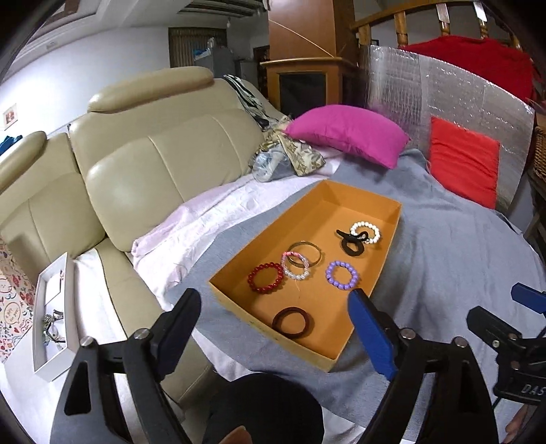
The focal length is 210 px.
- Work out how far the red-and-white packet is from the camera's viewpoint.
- I don't see the red-and-white packet anywhere in the frame.
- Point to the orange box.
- 368,265
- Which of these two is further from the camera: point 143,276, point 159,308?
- It would be point 143,276.
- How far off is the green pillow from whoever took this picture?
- I can't tell, because I don't see any green pillow.
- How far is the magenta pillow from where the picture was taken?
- 21.6 inches or so.
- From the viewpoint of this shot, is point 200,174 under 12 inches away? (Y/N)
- N.
